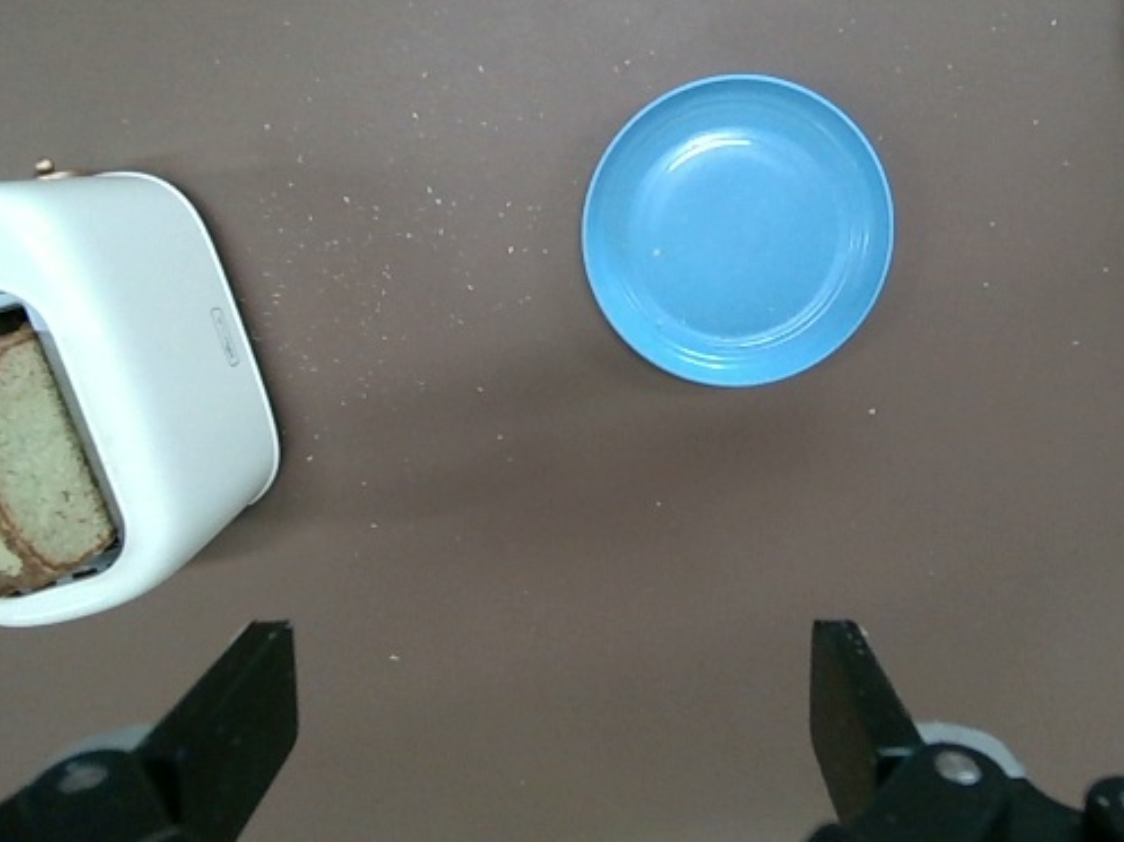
Operator: If a list named the blue plate near (x=736, y=209) as the bulky one and the bread slice near (x=3, y=447) as the compact one, would the list contain an error?
a: no
b: yes
Robot: a: no
Operator: Could the gripper sweep through the whole right half of the photo and hit the blue plate near (x=736, y=209)?
a: yes
b: no
Robot: a: yes
Operator: Would a photo of the blue plate near (x=736, y=209) taken from the same distance as one of the bread slice near (x=3, y=447) show it larger?
a: yes
b: no
Robot: a: yes
Operator: Should a rope on the bread slice near (x=3, y=447) be pulled leftwards to centre it in the frame?
a: no
b: yes
Robot: a: no
